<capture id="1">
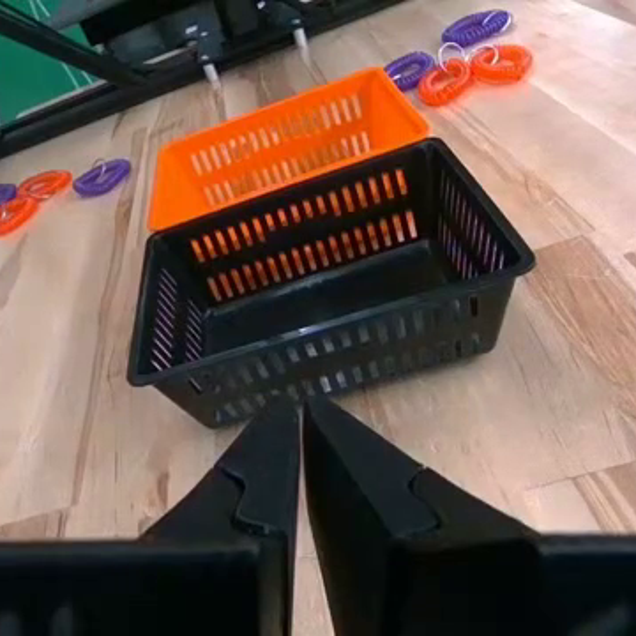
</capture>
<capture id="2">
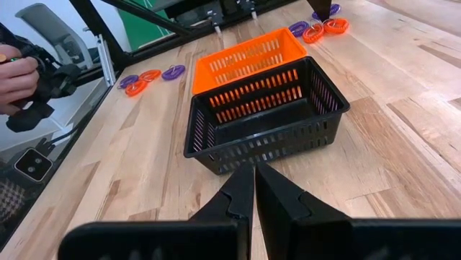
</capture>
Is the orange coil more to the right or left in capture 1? right
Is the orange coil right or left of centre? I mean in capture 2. right
